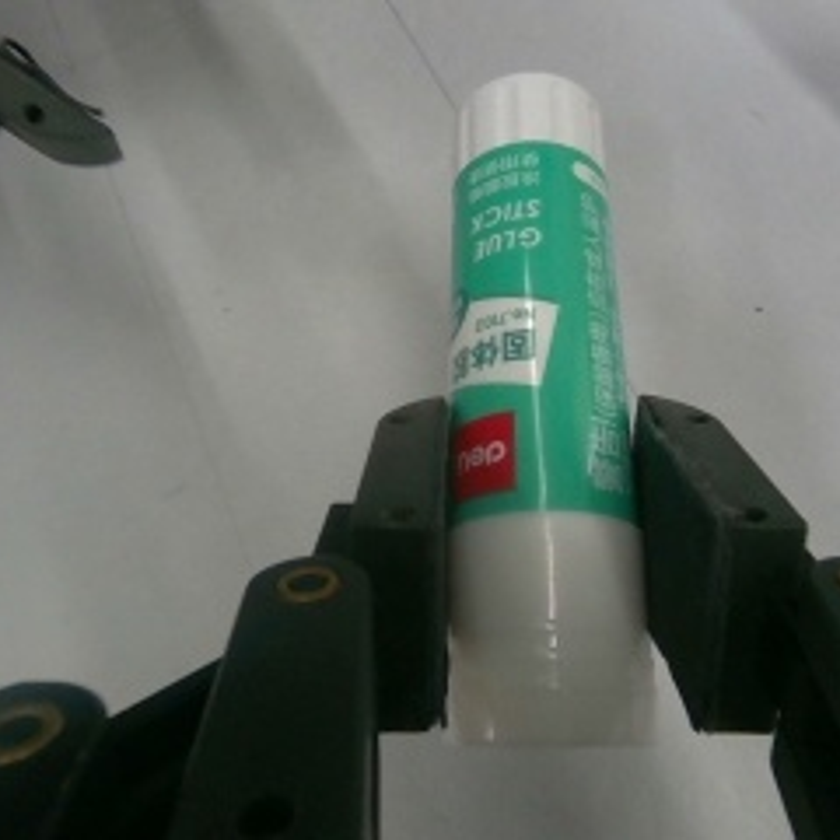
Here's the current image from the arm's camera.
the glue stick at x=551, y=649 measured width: 0.8 inches
